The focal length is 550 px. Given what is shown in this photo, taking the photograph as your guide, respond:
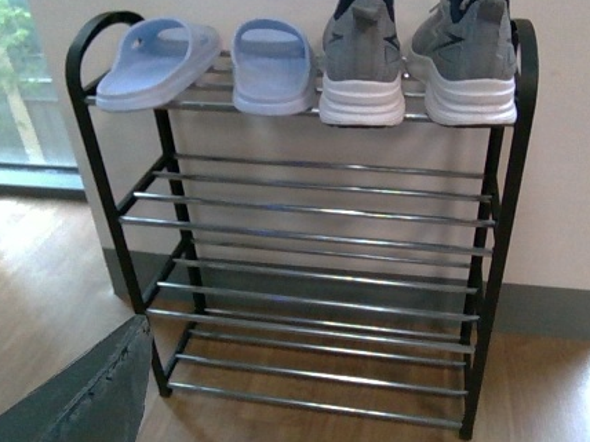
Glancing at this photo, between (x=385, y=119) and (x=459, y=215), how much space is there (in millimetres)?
358

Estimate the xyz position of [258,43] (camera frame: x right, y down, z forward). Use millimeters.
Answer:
(-42, -208, 644)

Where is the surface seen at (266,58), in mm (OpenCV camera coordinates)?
(-32, -188, 636)

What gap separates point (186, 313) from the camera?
3.470 feet

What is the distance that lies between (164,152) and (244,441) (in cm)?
46.2

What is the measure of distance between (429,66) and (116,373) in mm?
510

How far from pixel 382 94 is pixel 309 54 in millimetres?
108

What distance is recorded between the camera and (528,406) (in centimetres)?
84.8

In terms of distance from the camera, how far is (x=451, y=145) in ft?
2.563

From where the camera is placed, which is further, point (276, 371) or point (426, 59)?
point (276, 371)

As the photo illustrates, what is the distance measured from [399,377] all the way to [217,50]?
60.0cm

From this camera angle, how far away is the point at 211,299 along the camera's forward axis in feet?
3.386

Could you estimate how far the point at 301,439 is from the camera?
0.844m

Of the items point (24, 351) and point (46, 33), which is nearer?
point (46, 33)

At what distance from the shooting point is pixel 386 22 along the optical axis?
526mm

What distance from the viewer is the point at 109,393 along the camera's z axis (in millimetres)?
85

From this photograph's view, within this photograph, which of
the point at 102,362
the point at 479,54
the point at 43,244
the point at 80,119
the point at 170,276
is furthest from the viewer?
the point at 43,244

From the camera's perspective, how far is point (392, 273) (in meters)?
0.930

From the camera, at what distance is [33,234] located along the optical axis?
1397 millimetres

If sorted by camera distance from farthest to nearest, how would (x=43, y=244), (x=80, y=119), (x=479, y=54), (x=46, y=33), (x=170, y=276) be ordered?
(x=43, y=244), (x=170, y=276), (x=46, y=33), (x=80, y=119), (x=479, y=54)

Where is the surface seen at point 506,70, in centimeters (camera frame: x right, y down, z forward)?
(19.8, -14.1, 49.7)

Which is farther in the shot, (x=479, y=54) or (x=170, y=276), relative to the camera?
(x=170, y=276)

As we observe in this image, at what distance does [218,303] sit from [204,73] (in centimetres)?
49.5
